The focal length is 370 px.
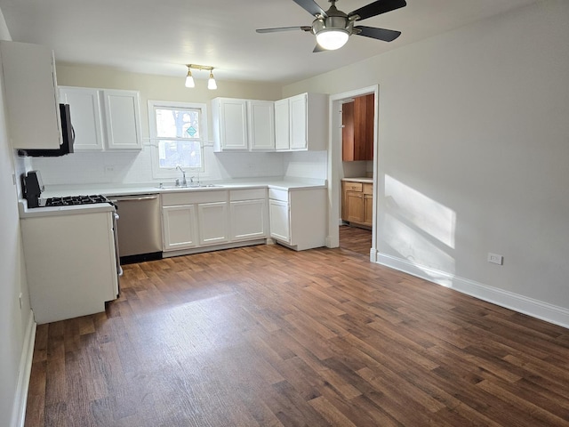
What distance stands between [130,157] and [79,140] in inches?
28.4

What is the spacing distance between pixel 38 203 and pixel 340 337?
290cm

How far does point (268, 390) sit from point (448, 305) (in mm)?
1941

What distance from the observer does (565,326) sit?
2834 mm

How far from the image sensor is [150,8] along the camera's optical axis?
2.83m

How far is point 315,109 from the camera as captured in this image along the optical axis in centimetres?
510

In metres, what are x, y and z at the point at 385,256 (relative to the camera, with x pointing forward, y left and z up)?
(4.50, -1.23, -0.52)

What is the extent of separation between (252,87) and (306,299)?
3826 millimetres

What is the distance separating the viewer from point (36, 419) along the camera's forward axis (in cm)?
191

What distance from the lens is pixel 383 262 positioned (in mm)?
4523

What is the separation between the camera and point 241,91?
19.2 ft

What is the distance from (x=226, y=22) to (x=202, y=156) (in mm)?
2772

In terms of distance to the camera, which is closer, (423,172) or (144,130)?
(423,172)

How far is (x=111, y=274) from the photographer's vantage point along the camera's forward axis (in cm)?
328

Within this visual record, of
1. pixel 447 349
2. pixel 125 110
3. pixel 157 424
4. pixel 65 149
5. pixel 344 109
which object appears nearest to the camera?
pixel 157 424

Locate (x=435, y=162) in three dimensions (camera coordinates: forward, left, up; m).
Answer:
(3.74, -1.52, 0.52)

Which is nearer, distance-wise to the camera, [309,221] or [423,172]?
[423,172]

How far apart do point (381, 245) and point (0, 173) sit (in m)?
3.77

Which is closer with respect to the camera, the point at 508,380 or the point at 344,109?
the point at 508,380

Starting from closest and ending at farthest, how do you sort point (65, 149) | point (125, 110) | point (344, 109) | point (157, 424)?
point (157, 424)
point (65, 149)
point (125, 110)
point (344, 109)

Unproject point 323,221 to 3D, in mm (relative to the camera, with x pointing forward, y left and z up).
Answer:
(5383, -562, -123)

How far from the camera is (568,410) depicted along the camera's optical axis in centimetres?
192

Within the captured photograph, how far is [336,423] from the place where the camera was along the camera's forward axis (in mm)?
1850
